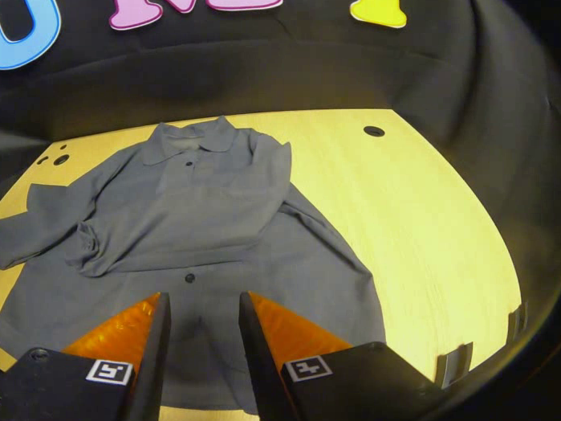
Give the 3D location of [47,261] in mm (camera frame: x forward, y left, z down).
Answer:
(283, 361, 109)

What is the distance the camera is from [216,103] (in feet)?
1.903

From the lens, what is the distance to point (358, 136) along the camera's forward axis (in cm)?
57.3

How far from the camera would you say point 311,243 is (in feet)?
1.188

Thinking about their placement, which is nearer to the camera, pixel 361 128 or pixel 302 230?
pixel 302 230

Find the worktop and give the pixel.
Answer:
(427,213)

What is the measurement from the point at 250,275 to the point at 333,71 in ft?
1.804

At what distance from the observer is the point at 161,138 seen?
1.757ft

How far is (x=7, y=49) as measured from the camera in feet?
0.664

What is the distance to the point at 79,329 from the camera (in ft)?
0.732

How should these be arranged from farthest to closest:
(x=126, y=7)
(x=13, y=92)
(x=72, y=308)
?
1. (x=13, y=92)
2. (x=126, y=7)
3. (x=72, y=308)

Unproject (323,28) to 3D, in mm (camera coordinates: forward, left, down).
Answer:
(428, -137, -428)

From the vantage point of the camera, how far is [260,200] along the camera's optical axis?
1.225 ft

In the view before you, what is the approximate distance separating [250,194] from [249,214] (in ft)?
0.140

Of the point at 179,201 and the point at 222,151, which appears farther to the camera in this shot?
the point at 222,151

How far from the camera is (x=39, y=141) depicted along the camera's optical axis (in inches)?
20.26

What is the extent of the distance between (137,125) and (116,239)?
0.429m

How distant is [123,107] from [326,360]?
695mm
